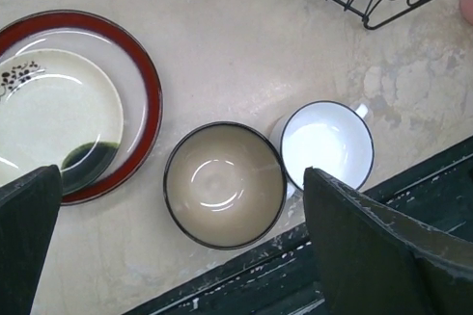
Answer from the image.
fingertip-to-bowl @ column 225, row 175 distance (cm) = 32.9
